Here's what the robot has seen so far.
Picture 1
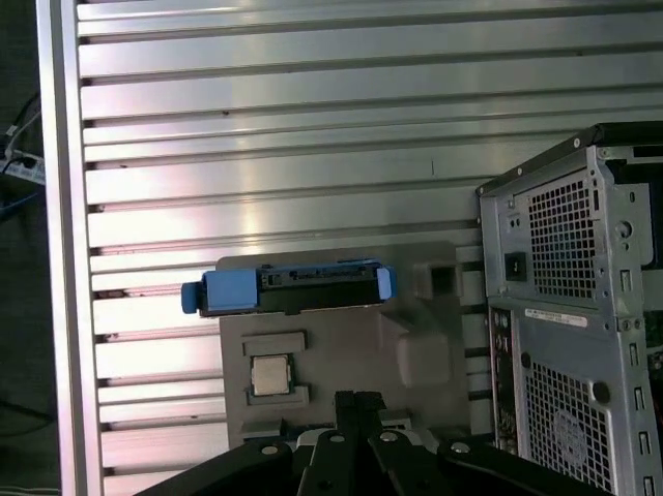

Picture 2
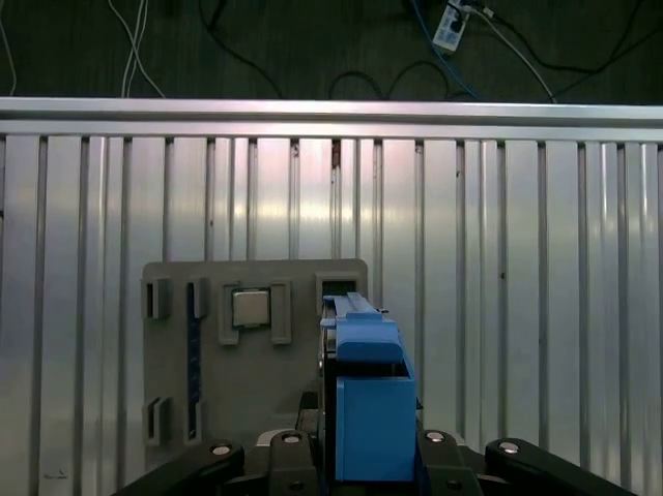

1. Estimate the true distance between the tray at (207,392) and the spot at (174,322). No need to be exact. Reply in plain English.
Straight-line distance, the tray at (207,392) to the spot at (174,322): 7 cm.
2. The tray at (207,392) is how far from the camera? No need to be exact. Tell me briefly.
The depth at the tray at (207,392) is 38 cm.
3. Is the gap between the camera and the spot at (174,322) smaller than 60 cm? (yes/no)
yes
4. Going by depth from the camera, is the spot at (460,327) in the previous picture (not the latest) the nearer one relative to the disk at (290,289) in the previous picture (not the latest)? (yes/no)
no
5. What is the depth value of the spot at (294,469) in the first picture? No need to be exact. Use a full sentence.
The spot at (294,469) in the first picture lies at roughly 11 cm from the camera.
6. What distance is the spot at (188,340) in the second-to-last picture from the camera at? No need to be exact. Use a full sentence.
The range from the camera to the spot at (188,340) in the second-to-last picture is 37 cm.
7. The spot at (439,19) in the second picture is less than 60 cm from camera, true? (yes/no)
no
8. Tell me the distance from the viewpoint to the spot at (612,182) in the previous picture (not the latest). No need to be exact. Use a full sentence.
The spot at (612,182) in the previous picture (not the latest) appears at a camera distance of 21 cm.
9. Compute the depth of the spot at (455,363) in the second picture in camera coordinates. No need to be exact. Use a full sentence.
Judging by eye, the spot at (455,363) in the second picture is 39 cm from the camera.
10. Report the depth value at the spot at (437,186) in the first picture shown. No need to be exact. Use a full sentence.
The distance between the lens and the spot at (437,186) in the first picture shown is 39 cm.
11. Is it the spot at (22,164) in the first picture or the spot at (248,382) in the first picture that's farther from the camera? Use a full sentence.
Of the pair the spot at (22,164) in the first picture and the spot at (248,382) in the first picture, the one farther out is the spot at (22,164) in the first picture.
